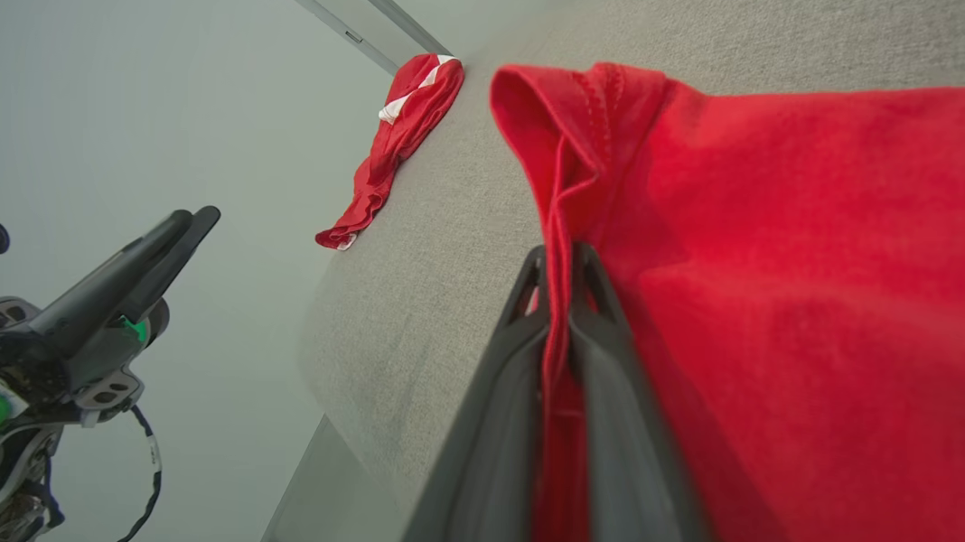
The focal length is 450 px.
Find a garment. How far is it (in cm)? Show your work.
Location: (426, 81)
Opposite edges: (345, 248), (440, 55)
Span in pixels = √((440 − 345)² + (248 − 55)²) = 215 px
Actual span ≈ 25.7 cm
Distance from the camera = focal length × actual span ÷ span in pixels = 450 × 25.7 ÷ 215 = 53.8 cm
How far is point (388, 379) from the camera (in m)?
0.313
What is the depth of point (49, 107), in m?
0.598
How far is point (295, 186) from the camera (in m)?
0.797
